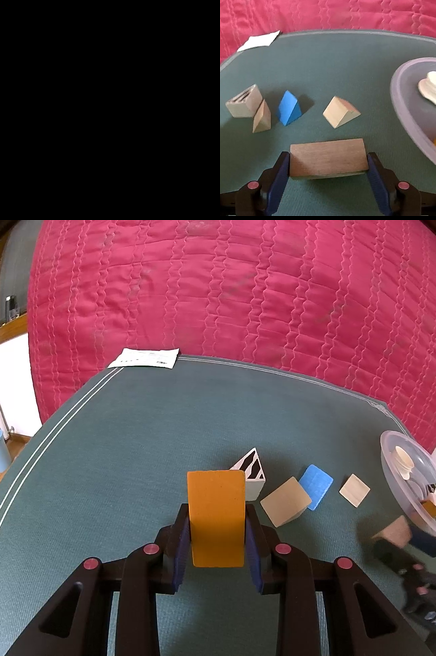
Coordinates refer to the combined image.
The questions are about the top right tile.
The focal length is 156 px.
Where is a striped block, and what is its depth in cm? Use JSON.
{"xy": [244, 102], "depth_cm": 18.9}
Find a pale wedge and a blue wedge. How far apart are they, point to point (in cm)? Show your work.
Pale wedge: at (340, 112), depth ≈ 17.9 cm
Blue wedge: at (289, 108), depth ≈ 18.8 cm
Offset in the image plane ≈ 6.1 cm
Depth offset = 18.8 − 17.9 = 0.9 cm
Total distance = √(offset in the image plane² + depth offset²) = √(6.1² + 0.9²) = 6.2 cm
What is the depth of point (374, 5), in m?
0.37
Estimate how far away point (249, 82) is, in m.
0.28
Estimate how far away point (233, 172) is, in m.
0.15
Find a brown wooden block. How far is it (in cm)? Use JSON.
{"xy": [327, 156], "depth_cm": 11.7}
